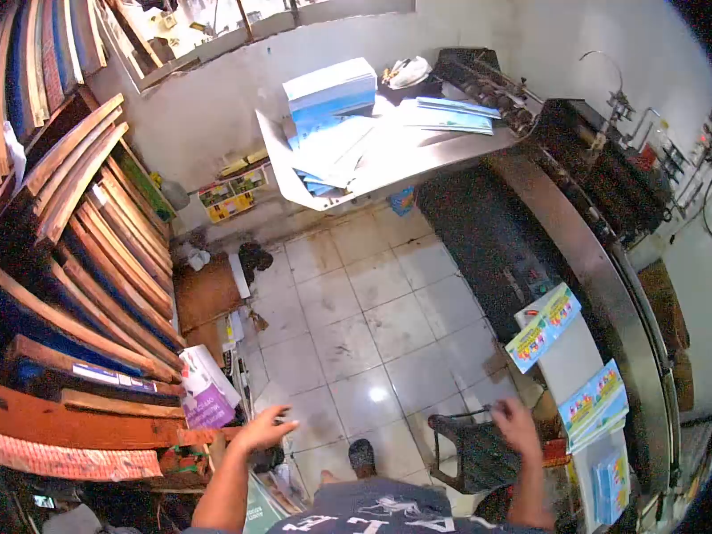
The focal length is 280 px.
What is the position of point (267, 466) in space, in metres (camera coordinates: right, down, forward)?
(-0.400, 0.931, 0.975)

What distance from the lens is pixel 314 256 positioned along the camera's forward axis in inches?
62.14

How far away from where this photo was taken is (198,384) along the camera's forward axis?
3.000 feet

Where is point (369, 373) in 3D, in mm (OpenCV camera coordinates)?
(73, 532, 1298)

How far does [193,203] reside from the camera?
1.231 meters

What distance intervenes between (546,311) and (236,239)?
1526 mm

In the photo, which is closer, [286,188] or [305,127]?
[286,188]

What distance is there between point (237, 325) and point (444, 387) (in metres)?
1.138

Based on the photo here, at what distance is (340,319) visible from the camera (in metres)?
1.425

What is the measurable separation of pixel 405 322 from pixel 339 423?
2.050 ft

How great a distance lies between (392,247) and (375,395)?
82.4 cm

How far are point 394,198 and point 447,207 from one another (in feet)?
1.064

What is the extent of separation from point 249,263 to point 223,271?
6.77 inches

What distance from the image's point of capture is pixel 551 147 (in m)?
0.745

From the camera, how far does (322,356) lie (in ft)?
4.397

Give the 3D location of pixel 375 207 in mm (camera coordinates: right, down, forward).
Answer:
(118, -356, 1620)

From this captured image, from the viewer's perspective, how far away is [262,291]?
155.9 centimetres

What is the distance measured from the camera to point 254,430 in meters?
0.398

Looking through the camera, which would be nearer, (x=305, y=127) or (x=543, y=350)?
(x=543, y=350)

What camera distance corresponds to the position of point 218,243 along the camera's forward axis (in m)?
1.449
